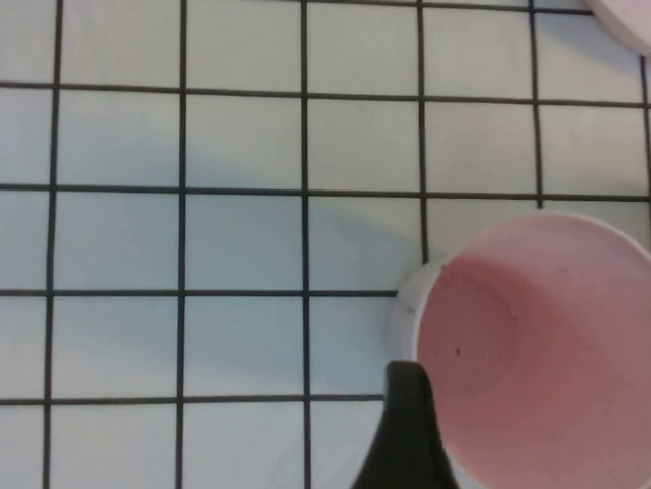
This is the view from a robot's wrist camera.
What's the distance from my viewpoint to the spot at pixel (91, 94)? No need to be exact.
275 millimeters.

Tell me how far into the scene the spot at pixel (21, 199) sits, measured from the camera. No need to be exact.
266 millimeters.

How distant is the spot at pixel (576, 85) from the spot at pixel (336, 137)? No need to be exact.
117 millimeters.

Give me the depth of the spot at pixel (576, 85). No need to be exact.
293 millimeters.

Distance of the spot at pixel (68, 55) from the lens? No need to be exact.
276 millimeters.

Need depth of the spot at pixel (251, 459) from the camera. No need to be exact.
262 millimeters.

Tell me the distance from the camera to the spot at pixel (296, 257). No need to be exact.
274 millimeters.

